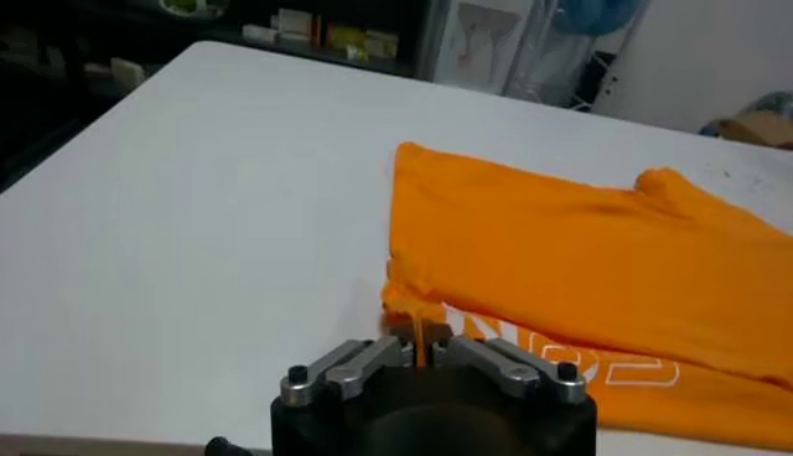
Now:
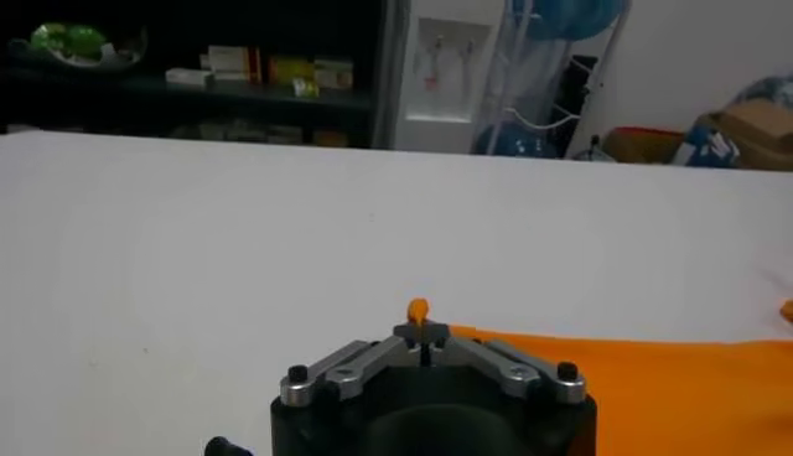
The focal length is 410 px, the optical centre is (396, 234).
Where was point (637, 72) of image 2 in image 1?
[654, 73]
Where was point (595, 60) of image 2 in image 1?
[613, 56]
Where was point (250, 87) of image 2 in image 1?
[310, 47]
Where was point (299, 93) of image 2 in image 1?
[350, 56]
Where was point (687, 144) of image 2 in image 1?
hidden
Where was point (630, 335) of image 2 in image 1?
[532, 172]
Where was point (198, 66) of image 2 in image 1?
[269, 25]
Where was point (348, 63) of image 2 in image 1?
[394, 37]
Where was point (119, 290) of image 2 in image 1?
[277, 113]
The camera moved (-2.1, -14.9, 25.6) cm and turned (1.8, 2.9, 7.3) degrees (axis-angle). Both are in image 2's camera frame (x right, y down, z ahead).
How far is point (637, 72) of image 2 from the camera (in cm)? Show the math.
Same point in image 1: (654, 73)
Lens distortion: small
With the camera's turn undone = (654, 73) rotated by (-1.8, -2.9, -7.3) degrees = (602, 63)
Shift in x = 602 - 637 = -35 px
Pixels from centre = 602 - 396 = 206 px
Depth = (focal length * move right - pixels from centre * move ahead) / shift = (410 * (-2.1) - 206 * 25.6) / (-35) = (-861 - 5273.6) / (-35) = -6134.6 / (-35) = 175.3 cm
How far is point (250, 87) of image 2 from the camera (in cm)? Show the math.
Same point in image 1: (310, 47)
Lens distortion: small
With the camera's turn undone = (310, 47) rotated by (-1.8, -2.9, -7.3) degrees = (267, 74)
Shift in x = 267 - 250 = 17 px
Pixels from centre = 267 - 396 = -129 px
Depth = (focal length * move right - pixels from centre * move ahead) / shift = (410 * (-2.1) - (-129) * 25.6) / 17 = (-861 - (-3302.4)) / 17 = 2441.4 / 17 = 143.6 cm
